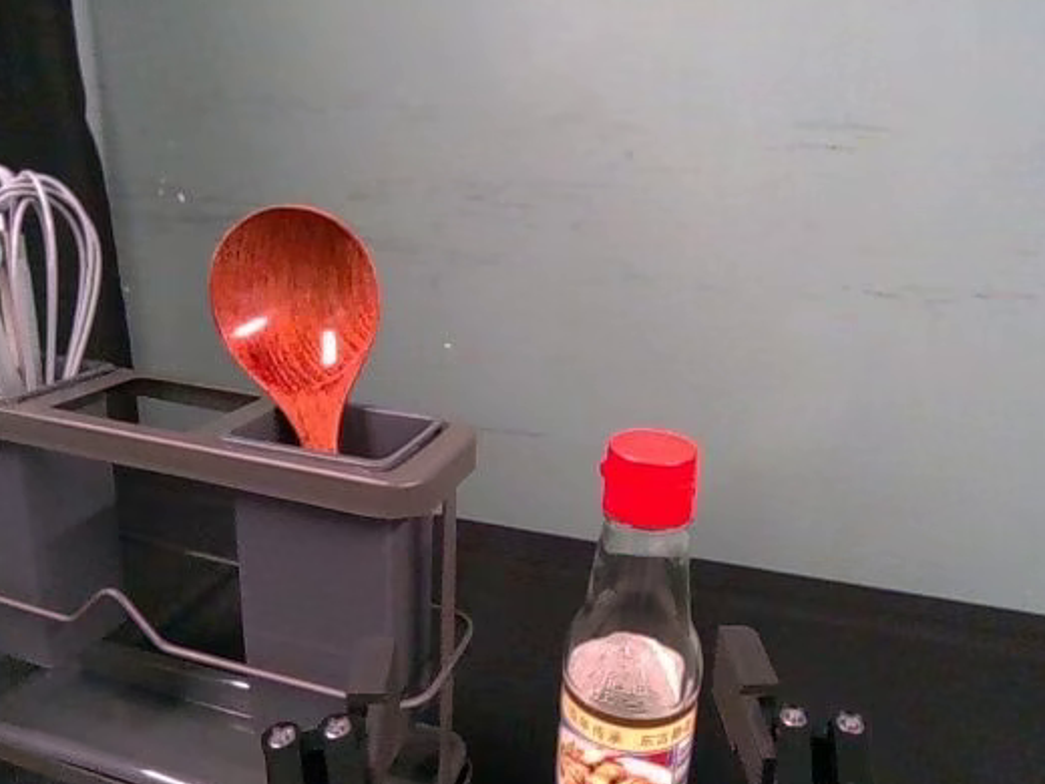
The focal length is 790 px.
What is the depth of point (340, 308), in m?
0.292
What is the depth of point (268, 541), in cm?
26.6
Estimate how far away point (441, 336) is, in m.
0.856
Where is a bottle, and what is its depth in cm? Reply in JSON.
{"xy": [634, 658], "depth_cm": 24.8}
